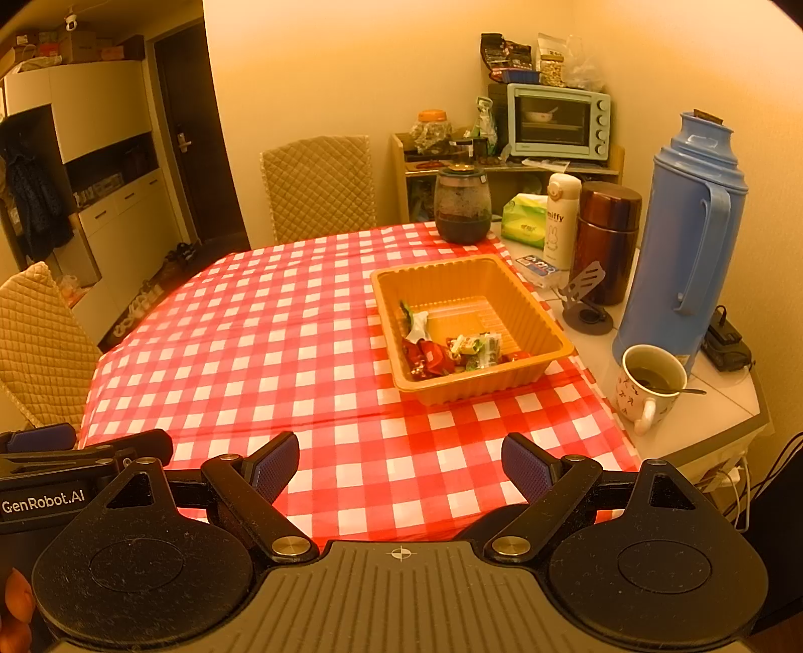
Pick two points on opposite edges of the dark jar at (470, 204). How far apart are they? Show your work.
Physical span ~ 12.2 cm
Edges: (433, 204), (491, 204)
Span in the image = 491 - 433 = 58 px
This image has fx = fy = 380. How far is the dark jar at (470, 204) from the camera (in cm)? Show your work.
Depth = focal length * physical span / span in the image = 380 * 12.2 / 58 = 79.9 cm
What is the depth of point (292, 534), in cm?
6.1
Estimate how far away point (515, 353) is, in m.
0.458
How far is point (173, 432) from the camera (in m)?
0.437
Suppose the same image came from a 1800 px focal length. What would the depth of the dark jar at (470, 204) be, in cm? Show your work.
Depth = focal length * physical span / span in the image = 1800 * 12.2 / 58 = 378.6 cm
